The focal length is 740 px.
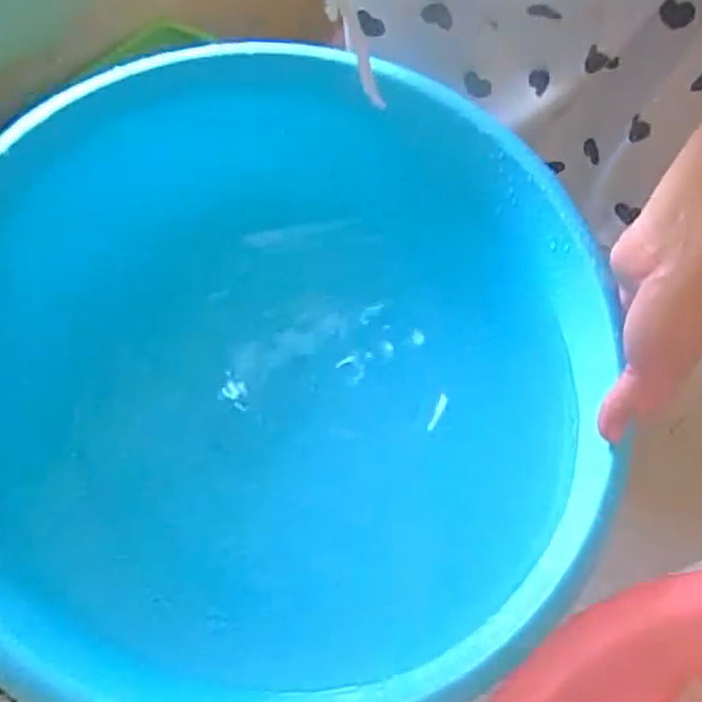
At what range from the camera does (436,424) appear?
19.17 inches

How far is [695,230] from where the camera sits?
1.099ft

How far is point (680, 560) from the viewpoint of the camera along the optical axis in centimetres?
108.2

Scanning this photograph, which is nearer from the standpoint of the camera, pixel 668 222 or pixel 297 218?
pixel 668 222

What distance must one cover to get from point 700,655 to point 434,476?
0.726ft

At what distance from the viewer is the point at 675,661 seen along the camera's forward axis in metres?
0.492

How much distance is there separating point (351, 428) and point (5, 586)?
0.213 meters

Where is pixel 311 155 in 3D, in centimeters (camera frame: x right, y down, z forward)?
(-2.6, -13.9, 53.6)

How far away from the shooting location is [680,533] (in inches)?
43.32

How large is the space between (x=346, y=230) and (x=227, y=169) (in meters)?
0.093

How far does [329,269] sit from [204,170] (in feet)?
0.362

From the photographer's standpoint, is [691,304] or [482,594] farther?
[482,594]

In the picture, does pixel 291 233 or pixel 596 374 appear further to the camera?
pixel 291 233

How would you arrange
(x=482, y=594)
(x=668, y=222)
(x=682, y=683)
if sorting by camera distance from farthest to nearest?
(x=682, y=683) → (x=482, y=594) → (x=668, y=222)

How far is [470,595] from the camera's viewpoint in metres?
0.437

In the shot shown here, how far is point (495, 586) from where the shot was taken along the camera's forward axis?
1.417 ft

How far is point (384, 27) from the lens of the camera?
0.619m

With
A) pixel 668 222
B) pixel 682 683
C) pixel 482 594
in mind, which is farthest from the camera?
pixel 682 683

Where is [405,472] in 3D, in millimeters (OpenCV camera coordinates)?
(37, 79, 484)

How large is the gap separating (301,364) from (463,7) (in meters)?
0.301

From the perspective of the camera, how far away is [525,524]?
0.440 meters

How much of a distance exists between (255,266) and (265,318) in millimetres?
38

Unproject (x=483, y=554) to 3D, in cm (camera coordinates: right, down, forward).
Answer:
(8.1, 12.4, 44.5)
